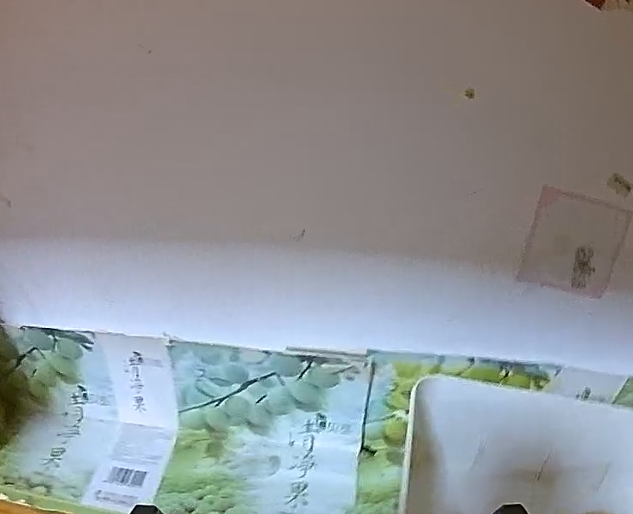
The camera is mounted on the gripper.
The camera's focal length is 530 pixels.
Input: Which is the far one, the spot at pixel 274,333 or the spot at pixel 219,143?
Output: the spot at pixel 274,333
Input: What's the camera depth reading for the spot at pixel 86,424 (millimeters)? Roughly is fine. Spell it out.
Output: four hundred nineteen millimetres
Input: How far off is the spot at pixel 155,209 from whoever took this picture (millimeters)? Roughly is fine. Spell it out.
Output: three hundred forty-three millimetres
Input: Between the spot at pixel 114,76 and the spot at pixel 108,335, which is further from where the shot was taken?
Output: the spot at pixel 108,335
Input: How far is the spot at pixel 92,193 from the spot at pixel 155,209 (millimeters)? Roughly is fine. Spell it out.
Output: forty-eight millimetres
